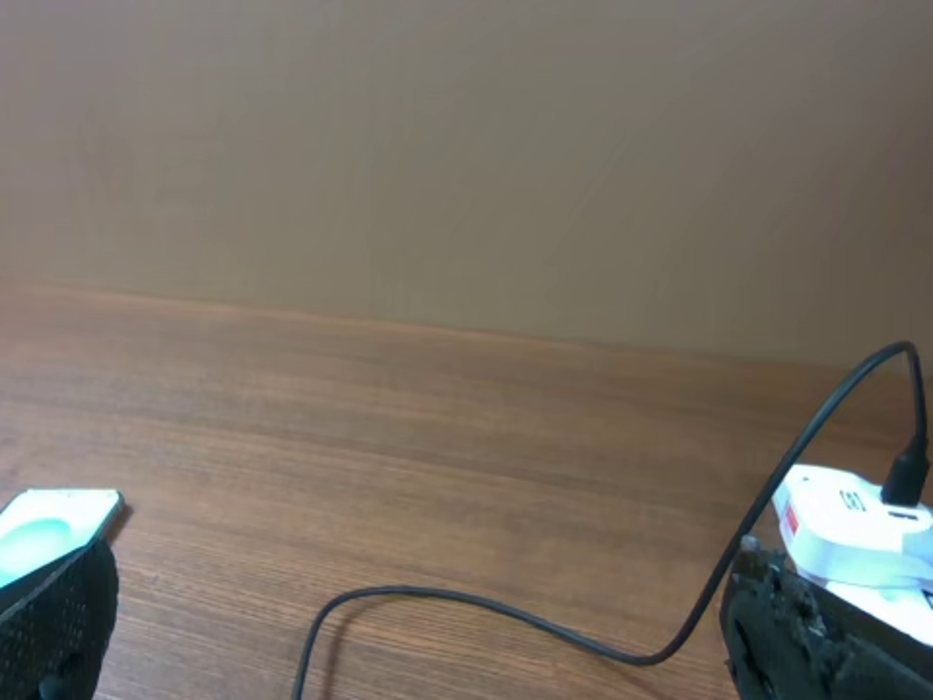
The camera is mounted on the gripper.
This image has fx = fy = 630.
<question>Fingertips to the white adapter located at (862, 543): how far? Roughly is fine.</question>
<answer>About 0.29 meters from the white adapter located at (862, 543).</answer>
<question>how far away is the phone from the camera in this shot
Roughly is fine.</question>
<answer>Maybe 0.36 meters.</answer>
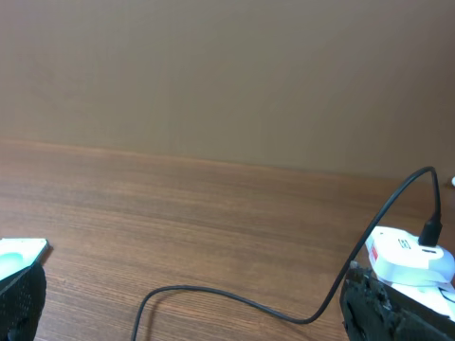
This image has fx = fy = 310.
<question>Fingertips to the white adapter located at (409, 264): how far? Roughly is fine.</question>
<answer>About 0.29 meters from the white adapter located at (409, 264).</answer>
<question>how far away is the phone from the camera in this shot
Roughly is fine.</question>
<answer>Maybe 0.36 meters.</answer>
